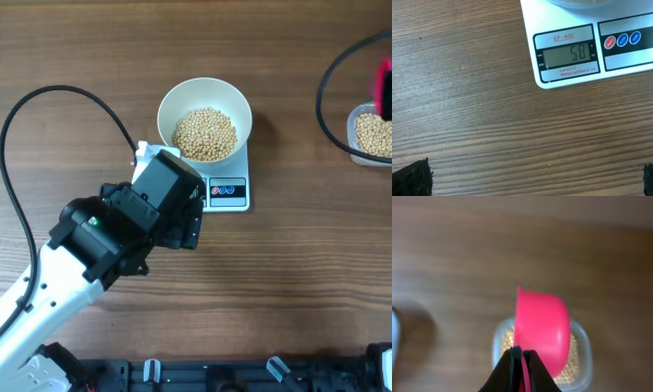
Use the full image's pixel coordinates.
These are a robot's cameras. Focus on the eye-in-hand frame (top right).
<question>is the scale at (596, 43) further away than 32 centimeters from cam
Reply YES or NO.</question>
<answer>NO</answer>
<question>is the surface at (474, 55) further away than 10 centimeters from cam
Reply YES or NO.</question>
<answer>YES</answer>
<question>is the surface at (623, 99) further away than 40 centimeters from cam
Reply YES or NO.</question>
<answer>NO</answer>
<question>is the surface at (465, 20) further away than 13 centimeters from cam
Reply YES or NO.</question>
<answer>YES</answer>
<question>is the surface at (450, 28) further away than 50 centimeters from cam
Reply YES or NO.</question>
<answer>NO</answer>
